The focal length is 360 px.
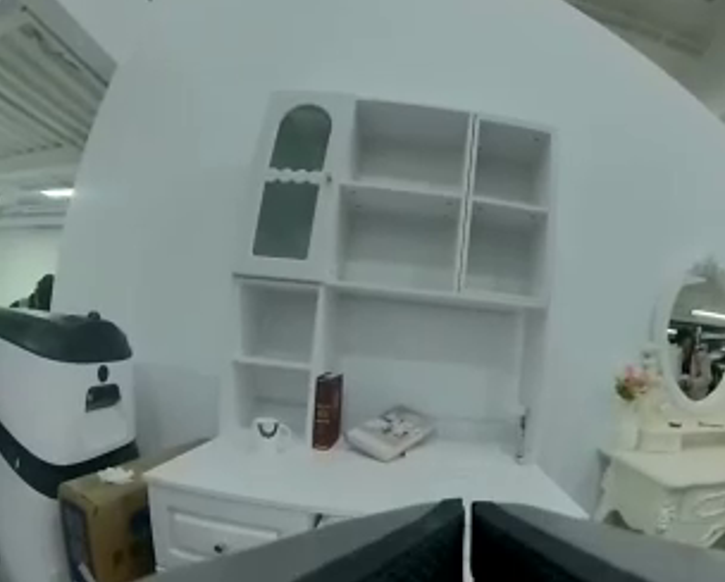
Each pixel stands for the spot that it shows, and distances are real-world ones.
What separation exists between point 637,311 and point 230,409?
5.183 ft

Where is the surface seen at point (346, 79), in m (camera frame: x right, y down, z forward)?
(-0.101, -0.910, 1.491)

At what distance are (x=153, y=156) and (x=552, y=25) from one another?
1982mm

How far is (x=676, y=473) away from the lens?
0.77m

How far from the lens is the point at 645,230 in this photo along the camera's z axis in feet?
4.03

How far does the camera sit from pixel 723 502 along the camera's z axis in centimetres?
64.7

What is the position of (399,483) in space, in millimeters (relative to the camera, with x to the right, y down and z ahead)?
(76, 487, 844)

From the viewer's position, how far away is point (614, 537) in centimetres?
6.0

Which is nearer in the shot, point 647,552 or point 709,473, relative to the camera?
point 647,552

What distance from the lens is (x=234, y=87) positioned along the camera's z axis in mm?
1579

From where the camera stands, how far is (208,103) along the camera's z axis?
1590mm

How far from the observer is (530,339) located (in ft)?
3.80

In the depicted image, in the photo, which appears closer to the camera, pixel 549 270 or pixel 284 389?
pixel 549 270

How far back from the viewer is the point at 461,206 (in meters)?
1.11

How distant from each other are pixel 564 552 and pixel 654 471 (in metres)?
1.27

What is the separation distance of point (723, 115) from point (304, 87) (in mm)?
6107

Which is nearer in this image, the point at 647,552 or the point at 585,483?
the point at 647,552

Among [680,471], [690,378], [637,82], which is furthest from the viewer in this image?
[637,82]

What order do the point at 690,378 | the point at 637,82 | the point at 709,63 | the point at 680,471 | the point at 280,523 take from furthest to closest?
the point at 709,63, the point at 637,82, the point at 690,378, the point at 680,471, the point at 280,523

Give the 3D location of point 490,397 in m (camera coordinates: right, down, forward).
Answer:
(0.463, 0.398, 1.241)

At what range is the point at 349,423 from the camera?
4.272ft

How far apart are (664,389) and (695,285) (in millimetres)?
535

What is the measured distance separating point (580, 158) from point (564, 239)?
0.39m
